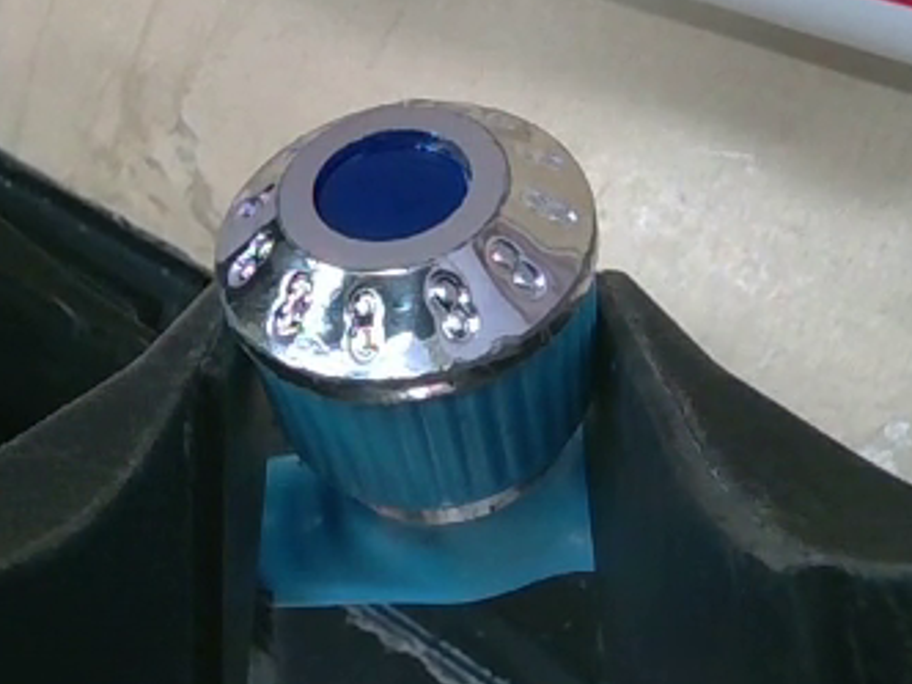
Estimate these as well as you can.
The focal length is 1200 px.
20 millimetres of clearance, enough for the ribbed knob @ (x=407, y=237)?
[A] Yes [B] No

B

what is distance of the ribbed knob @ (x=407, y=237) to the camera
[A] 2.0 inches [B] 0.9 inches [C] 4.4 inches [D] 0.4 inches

C

